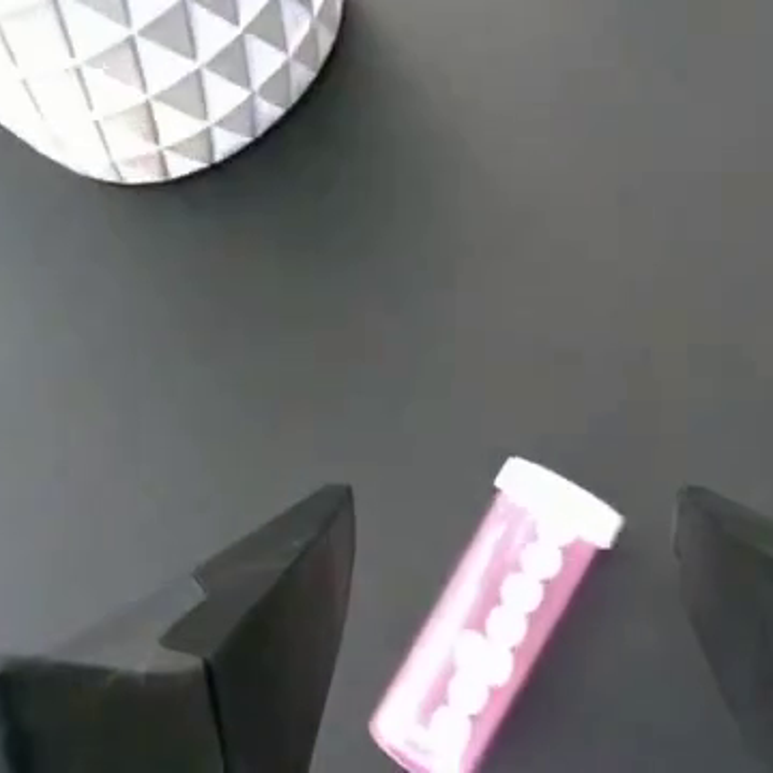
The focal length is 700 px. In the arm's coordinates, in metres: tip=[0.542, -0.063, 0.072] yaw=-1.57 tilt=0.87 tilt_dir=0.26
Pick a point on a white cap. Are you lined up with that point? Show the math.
White cap: at (559, 505)
Going straight down, the gripper lands at: (554, 564)
Gap right in the picture ≈ 0.002 m
Gap up in the picture ≈ 0.010 m
Picture right, in the arm's axes = (cos(yaw), sin(yaw)) = (cos(-1.57), sin(-1.57)) = (0.001, -1.000)
Picture up, in the arm's axes = (-sin(yaw), cos(yaw)) = (1.000, 0.001)
Move = gap right × picture right + gap up × picture up = 0.002 × (0.001, -1.000) + 0.010 × (1.000, 0.001) = (0.010, -0.002) m
Goal = tip + move = (0.542, -0.063) + (0.010, -0.002) = (0.552, -0.065) m
Distance to move = √(0.010² + (-0.002)²) = 0.010 m
Lined up (within 0.02 m)? 0.010 < 0.02, so yes
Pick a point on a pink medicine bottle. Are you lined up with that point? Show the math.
Pink medicine bottle: at (499, 623)
Going straight down, the gripper lands at: (554, 564)
Gap right in the picture ≈ -0.012 m
Gap up in the picture ≈ -0.011 m
Picture right, in the arm's axes = (cos(yaw), sin(yaw)) = (cos(-1.57), sin(-1.57)) = (0.001, -1.000)
Picture up, in the arm's axes = (-sin(yaw), cos(yaw)) = (1.000, 0.001)
Move = gap right × picture right + gap up × picture up = -0.012 × (0.001, -1.000) + (-0.011) × (1.000, 0.001) = (-0.011, 0.012) m
Goal = tip + move = (0.542, -0.063) + (-0.011, 0.012) = (0.531, -0.051) m
Distance to move = √((-0.011)² + 0.012²) = 0.016 m
Lined up (within 0.02 m)? 0.016 < 0.02, so yes
